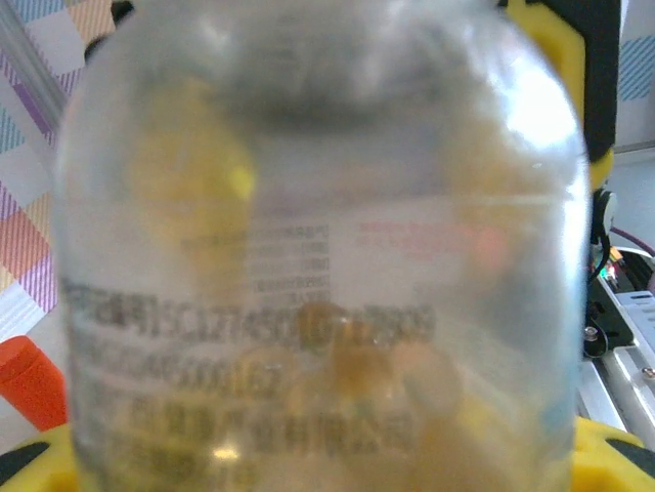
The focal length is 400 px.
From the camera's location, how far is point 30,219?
27.49 inches

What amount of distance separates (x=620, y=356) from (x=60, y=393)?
57.1cm

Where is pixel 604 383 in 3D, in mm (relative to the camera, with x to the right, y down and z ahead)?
(240, 116, 337)

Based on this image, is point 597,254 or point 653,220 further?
point 653,220

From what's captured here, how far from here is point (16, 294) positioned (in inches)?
25.83

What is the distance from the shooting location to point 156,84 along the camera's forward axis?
0.219 ft

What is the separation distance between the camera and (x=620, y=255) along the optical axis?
44.6cm

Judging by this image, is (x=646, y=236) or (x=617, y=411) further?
(x=646, y=236)

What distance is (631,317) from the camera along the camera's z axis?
1.254 ft

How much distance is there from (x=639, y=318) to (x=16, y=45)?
3.222ft

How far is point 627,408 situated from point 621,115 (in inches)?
19.25

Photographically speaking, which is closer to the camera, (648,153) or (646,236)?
(646,236)

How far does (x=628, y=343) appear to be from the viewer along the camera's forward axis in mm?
356

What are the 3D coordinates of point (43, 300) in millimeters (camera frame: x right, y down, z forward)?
(-489, 94, 699)

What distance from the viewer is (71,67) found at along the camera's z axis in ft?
2.379

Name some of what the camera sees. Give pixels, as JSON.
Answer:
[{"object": "clear pill bottle", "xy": [328, 268]}, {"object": "amber pills", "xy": [353, 364]}]

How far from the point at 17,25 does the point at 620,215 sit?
0.993 metres

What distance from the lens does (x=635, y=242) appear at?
1.460ft
